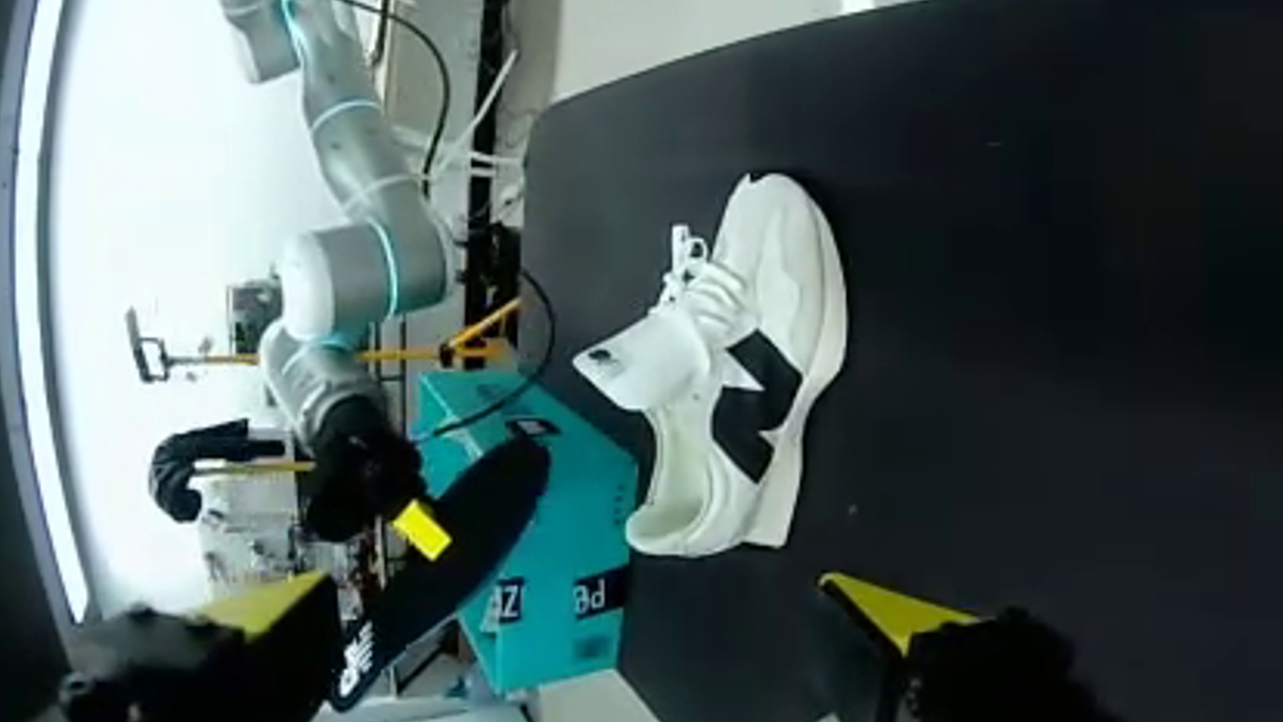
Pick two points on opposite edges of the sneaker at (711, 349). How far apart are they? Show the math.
Actual span ≈ 28.1 cm
Edges: (647, 553), (766, 178)
Apparent span = √((766 - 647)² + (553 - 178)²) = 393 px
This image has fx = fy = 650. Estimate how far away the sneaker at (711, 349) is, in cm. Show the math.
Distance = focal length · actual span / apparent span = 650 · 28.1 / 393 = 46.5 cm
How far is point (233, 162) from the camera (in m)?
2.903
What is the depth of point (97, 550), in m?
2.899
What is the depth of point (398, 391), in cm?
347.3
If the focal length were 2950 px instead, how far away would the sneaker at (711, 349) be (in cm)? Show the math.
Distance = focal length · actual span / apparent span = 2950 · 28.1 / 393 = 210.9 cm
